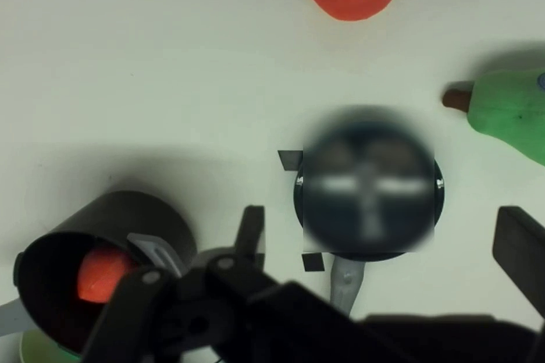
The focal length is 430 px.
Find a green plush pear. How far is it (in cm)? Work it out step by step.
Position in the image: (537, 107)
Endpoints: (526, 71), (526, 155)
Size in the image = 155 − 71 = 84 px
Real size ≈ 5.4 cm
Depth = focal length × real size ÷ size in the image = 430 × 5.4 ÷ 84 = 27.6 cm
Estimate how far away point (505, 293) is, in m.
0.382
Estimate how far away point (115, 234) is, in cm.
29.0
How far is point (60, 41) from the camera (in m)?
0.318
